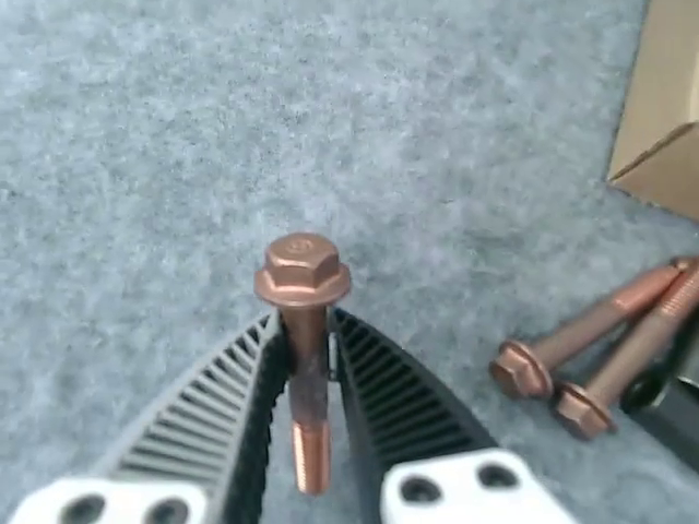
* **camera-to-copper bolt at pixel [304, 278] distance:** 10 cm
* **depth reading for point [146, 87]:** 18 cm
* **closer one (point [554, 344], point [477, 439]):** Point [477, 439]
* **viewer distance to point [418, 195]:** 17 cm
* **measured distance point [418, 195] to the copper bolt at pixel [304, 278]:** 8 cm
